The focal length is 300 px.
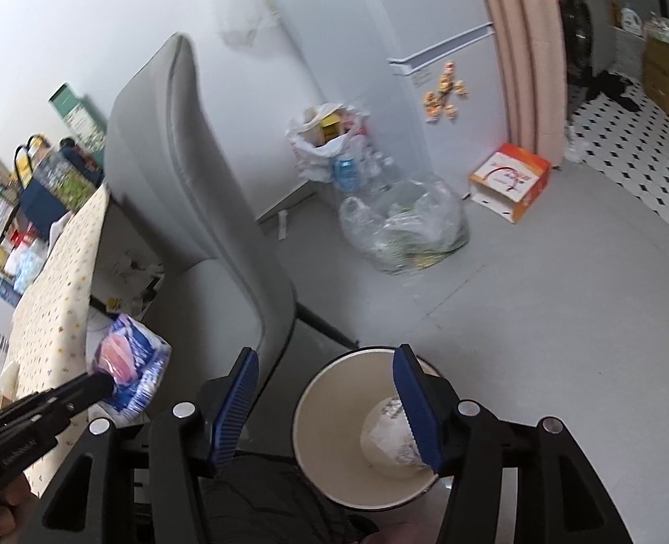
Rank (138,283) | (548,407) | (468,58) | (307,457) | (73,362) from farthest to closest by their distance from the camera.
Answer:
1. (138,283)
2. (468,58)
3. (548,407)
4. (307,457)
5. (73,362)

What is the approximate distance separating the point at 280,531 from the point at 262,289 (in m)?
0.341

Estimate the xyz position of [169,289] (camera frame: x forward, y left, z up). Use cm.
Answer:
(68.9, 41.6, -4.3)

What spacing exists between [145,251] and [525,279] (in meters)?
1.418

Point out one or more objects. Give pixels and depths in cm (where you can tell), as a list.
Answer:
- fridge [423, 9]
- bin [310, 421]: 43.9 cm

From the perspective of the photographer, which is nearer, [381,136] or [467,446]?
[467,446]

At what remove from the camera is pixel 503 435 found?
66mm

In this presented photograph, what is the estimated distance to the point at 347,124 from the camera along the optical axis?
3.181ft

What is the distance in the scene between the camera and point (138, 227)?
630mm

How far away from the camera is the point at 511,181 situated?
851mm

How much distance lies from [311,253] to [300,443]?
84.6 centimetres

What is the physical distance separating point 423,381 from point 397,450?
0.527 metres

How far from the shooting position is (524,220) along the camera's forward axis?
876 millimetres

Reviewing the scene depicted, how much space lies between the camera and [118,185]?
544mm

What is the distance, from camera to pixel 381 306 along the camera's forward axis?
0.936 metres

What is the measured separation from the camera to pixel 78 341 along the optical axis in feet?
0.852

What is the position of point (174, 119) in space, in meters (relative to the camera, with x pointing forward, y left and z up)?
(0.286, 0.185, 0.179)

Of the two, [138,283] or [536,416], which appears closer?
[536,416]
